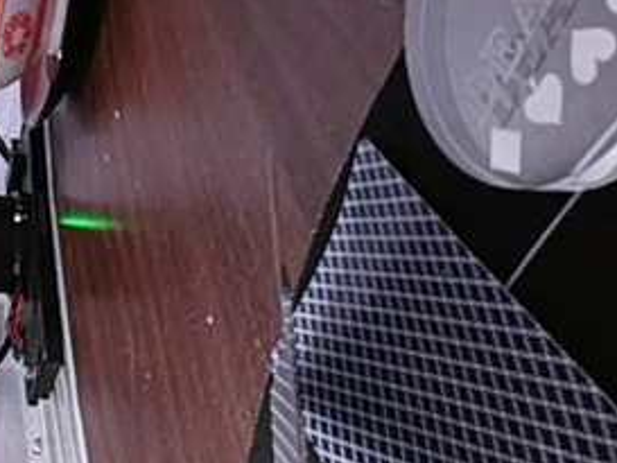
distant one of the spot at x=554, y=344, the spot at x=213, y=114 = the spot at x=213, y=114
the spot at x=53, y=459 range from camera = 40.7 centimetres
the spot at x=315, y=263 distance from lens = 17.0 centimetres
